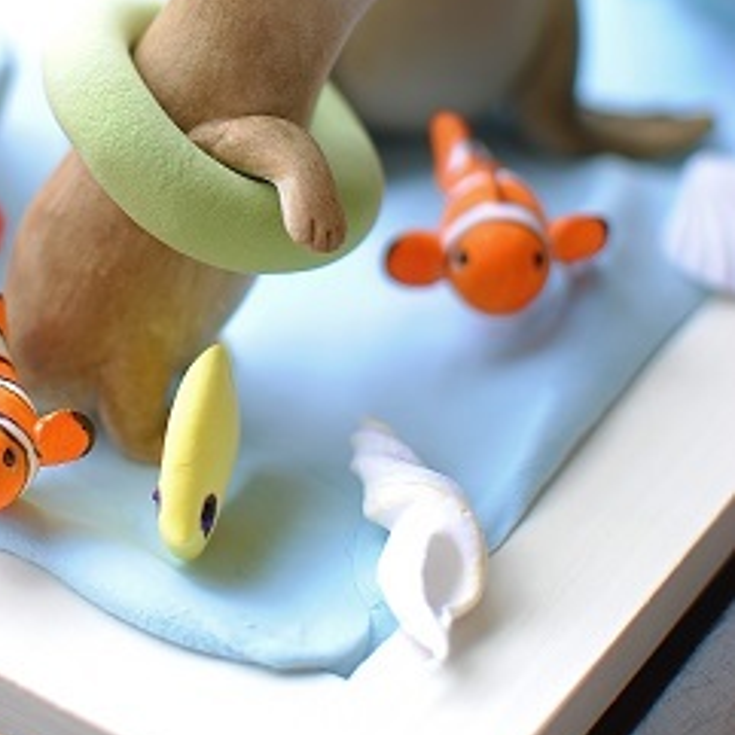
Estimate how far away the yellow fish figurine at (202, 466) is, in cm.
41.5
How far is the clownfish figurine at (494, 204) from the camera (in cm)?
48.7
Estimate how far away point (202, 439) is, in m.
0.408
